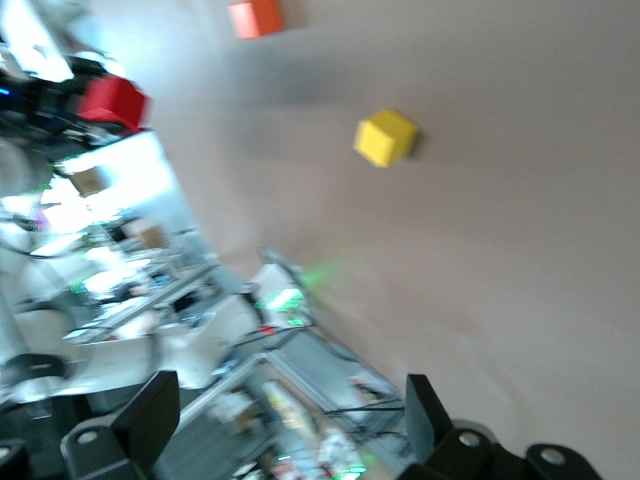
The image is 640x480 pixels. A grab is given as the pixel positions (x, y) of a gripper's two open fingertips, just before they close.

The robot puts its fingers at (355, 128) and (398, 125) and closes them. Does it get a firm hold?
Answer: No

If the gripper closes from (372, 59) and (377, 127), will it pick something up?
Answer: No

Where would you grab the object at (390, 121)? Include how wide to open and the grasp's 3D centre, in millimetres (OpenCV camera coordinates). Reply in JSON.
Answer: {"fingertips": [[371, 113], [404, 160]], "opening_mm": 77, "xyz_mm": [88, -142, 524]}

